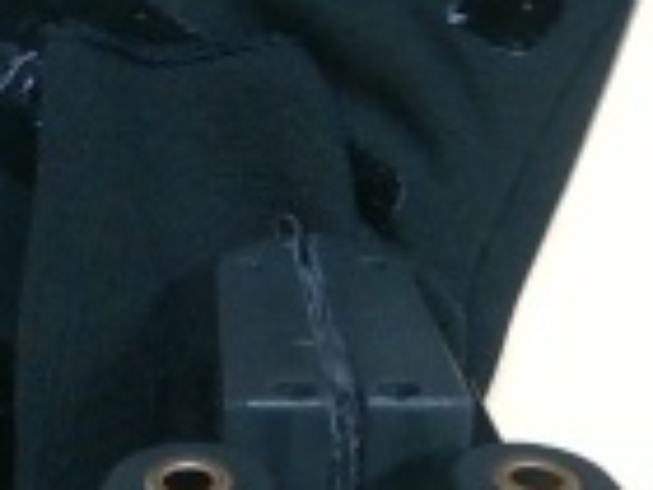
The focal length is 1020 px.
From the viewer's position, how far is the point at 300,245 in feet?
0.374

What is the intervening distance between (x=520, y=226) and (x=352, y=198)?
0.067ft

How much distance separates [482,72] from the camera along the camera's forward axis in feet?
0.444

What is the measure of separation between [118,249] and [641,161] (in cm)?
6.6

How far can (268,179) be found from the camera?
11.9cm

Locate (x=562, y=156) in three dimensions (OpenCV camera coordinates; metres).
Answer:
(0.029, -0.011, 0.130)

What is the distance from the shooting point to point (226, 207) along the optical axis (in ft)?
0.380

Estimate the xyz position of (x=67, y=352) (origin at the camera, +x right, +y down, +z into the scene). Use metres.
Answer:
(-0.027, 0.011, 0.102)

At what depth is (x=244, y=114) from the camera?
123 mm

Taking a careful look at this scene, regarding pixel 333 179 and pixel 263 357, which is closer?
pixel 263 357

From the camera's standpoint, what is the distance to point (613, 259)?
0.406 ft

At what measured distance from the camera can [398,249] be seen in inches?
4.81

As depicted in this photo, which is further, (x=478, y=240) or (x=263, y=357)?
(x=478, y=240)

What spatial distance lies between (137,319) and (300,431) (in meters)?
0.031

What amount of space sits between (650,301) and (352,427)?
0.210 feet

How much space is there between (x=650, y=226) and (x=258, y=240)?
5.1cm

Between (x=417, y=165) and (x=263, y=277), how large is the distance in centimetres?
3.4

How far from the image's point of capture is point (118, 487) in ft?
0.241

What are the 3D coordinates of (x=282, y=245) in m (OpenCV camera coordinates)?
(-0.005, 0.000, 0.114)

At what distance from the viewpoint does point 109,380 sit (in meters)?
0.102

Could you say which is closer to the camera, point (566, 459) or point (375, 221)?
point (566, 459)
